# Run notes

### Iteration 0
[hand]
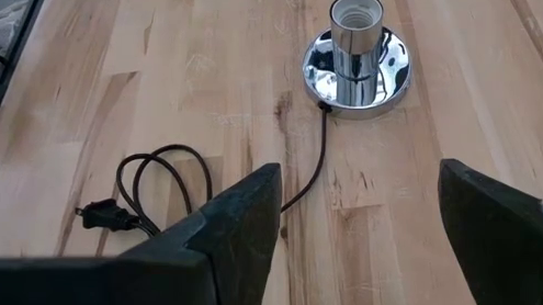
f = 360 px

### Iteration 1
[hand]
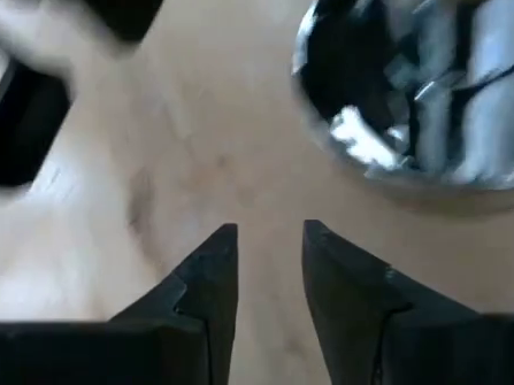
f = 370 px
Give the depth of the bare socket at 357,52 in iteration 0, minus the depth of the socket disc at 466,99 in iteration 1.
17.9 centimetres.
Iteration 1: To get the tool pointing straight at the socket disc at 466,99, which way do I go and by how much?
5.7 centimetres to the right and 3.9 centimetres up.
